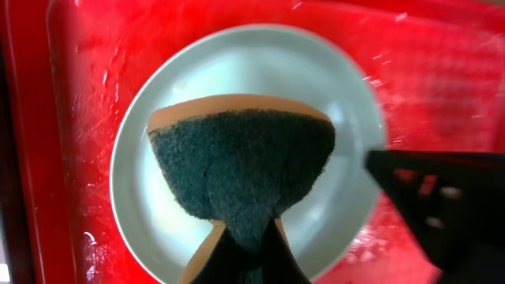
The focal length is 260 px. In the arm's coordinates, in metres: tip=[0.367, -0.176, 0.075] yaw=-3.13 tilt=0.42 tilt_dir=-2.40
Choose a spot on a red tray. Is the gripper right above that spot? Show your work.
Red tray: pixel (424, 44)
Where the gripper would land: (212, 170)
Offset right in the picture ~ 0.178 m
Offset up in the picture ~ 0.094 m
Picture right, in the arm's axes = (cos(yaw), sin(yaw)) = (cos(-3.13), sin(-3.13)) = (-1.000, -0.012)
Picture up, in the arm's axes = (-sin(yaw), cos(yaw)) = (0.012, -1.000)
Move = offset right * picture right + offset up * picture up = 0.178 * (-1.000, -0.012) + 0.094 * (0.012, -1.000) = (-0.177, -0.096) m
New position = tip + move = (0.367, -0.176) + (-0.177, -0.096) = (0.190, -0.272) m
Distance to move = sqrt((-0.177)**2 + (-0.096)**2) = 0.201 m
Lined up (within 0.02 m)? 0.201 >= 0.02, so no
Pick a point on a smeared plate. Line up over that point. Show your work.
Smeared plate: pixel (267, 59)
Where the gripper would land: (212, 170)
Offset right in the picture ~ 0.037 m
Offset up in the picture ~ 0.074 m
Picture right, in the arm's axes = (cos(yaw), sin(yaw)) = (cos(-3.13), sin(-3.13)) = (-1.000, -0.012)
Picture up, in the arm's axes = (-sin(yaw), cos(yaw)) = (0.012, -1.000)
Move = offset right * picture right + offset up * picture up = 0.037 * (-1.000, -0.012) + 0.074 * (0.012, -1.000) = (-0.036, -0.074) m
New position = tip + move = (0.367, -0.176) + (-0.036, -0.074) = (0.331, -0.250) m
Distance to move = sqrt((-0.036)**2 + (-0.074)**2) = 0.082 m
Lined up already (within 0.02 m)? 0.082 >= 0.02, so no
